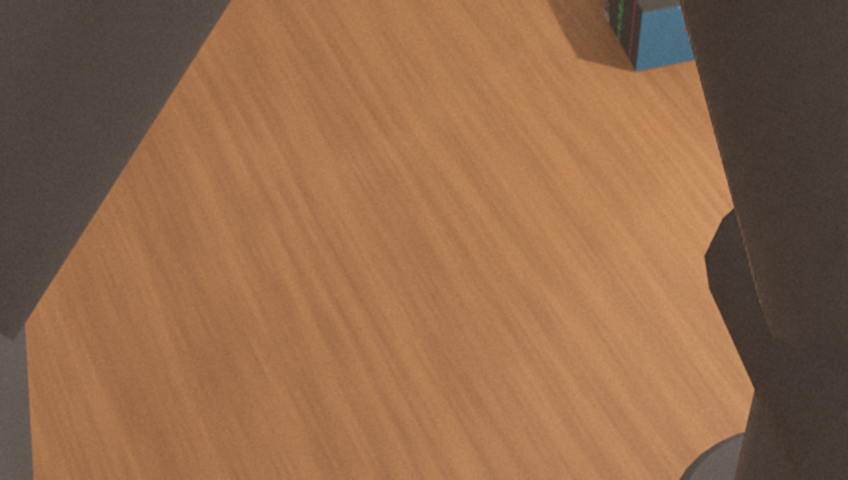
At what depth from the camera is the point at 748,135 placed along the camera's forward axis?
1.216ft

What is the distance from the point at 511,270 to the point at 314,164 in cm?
11.2

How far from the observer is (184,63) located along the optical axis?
0.231 m

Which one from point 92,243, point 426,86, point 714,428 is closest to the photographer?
point 714,428

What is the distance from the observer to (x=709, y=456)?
574 mm

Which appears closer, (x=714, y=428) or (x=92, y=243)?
(x=714, y=428)

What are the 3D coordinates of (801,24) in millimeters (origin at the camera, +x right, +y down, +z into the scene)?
(80, -46, 334)

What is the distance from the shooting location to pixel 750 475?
1.679 ft

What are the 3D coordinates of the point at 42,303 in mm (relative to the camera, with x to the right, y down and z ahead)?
(-165, 27, 676)

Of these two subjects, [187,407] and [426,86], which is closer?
[187,407]

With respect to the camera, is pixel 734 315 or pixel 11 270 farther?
pixel 734 315

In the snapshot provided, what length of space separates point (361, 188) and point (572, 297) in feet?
0.376

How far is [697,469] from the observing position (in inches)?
22.47

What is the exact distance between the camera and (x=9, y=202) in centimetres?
21.8

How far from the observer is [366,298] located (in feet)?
2.214

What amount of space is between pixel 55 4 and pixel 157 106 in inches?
1.07

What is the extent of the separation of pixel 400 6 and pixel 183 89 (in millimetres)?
123

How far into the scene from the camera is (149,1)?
21.6 centimetres

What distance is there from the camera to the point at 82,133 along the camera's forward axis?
0.722 ft

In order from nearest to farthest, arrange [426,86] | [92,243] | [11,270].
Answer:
[11,270], [92,243], [426,86]

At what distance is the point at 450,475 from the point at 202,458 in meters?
0.098

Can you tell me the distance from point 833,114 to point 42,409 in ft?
1.274

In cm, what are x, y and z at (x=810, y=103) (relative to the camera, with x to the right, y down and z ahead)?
(8.7, -3.1, 35.2)
